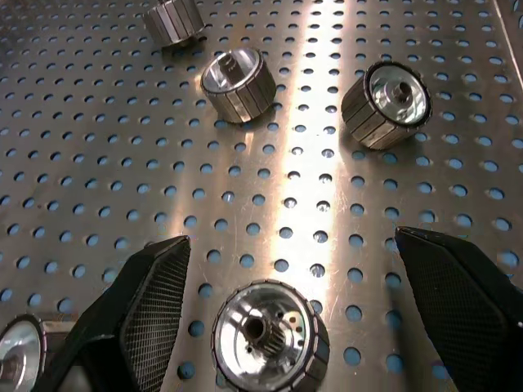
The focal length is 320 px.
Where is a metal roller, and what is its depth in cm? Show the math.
Pixel: (386, 106)
Edge pixels: (355, 138), (417, 75)
Span in the image = sqrt((417 - 355)**2 + (138 - 75)**2) = 88 px
Actual span ~ 4.2 cm
Distance = focal length * actual span / span in the image = 320 * 4.2 / 88 = 15.3 cm
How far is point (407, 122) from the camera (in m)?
0.142
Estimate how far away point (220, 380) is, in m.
0.112
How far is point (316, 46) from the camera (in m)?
0.204
